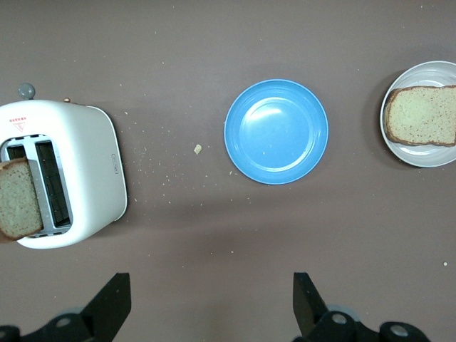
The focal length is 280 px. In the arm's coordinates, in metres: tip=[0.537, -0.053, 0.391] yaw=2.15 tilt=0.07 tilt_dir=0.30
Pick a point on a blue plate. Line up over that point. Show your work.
Blue plate: pixel (276, 124)
Going straight down, the gripper lands at: (229, 173)
Error right in the image ≈ 0.093 m
Error up in the image ≈ 0.095 m
Image right, in the arm's axes = (cos(yaw), sin(yaw)) = (cos(2.15), sin(2.15)) = (-0.547, 0.837)
Image up, in the arm's axes = (-sin(yaw), cos(yaw)) = (-0.837, -0.547)
Move = error right × image right + error up × image up = 0.093 × (-0.547, 0.837) + 0.095 × (-0.837, -0.547) = (-0.130, 0.026) m
Goal = tip + move = (0.537, -0.053) + (-0.130, 0.026) = (0.407, -0.027) m
Distance to move = √((-0.130)² + 0.026²) = 0.133 m
Already lined up (within 0.02 m)? 0.133 ≥ 0.02, so no
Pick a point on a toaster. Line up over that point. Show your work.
Toaster: pixel (67, 140)
Going straight down, the gripper lands at: (229, 173)
Error right in the image ≈ -0.228 m
Error up in the image ≈ 0.077 m
Image right, in the arm's axes = (cos(yaw), sin(yaw)) = (cos(2.15), sin(2.15)) = (-0.547, 0.837)
Image up, in the arm's axes = (-sin(yaw), cos(yaw)) = (-0.837, -0.547)
Move = error right × image right + error up × image up = -0.228 × (-0.547, 0.837) + 0.077 × (-0.837, -0.547) = (0.060, -0.233) m
Goal = tip + move = (0.537, -0.053) + (0.060, -0.233) = (0.597, -0.286) m
Distance to move = √(0.060² + (-0.233)²) = 0.241 m
Already lined up (within 0.02 m)? 0.241 ≥ 0.02, so no
